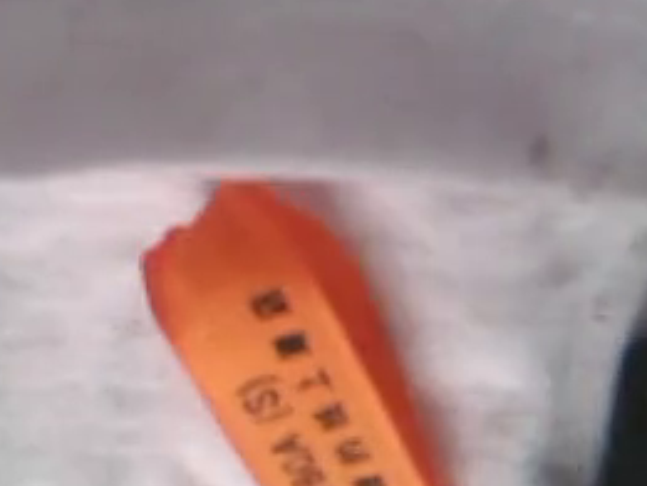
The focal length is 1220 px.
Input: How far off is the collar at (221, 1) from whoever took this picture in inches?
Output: 3.6
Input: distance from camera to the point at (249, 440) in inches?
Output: 4.3
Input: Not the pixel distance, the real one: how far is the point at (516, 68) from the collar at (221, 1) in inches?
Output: 0.9
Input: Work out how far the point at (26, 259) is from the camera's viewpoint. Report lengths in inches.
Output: 4.2
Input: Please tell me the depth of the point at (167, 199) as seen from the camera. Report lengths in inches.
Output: 3.9
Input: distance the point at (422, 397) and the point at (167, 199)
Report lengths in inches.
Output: 1.2
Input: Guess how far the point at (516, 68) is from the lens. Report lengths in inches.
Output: 3.5
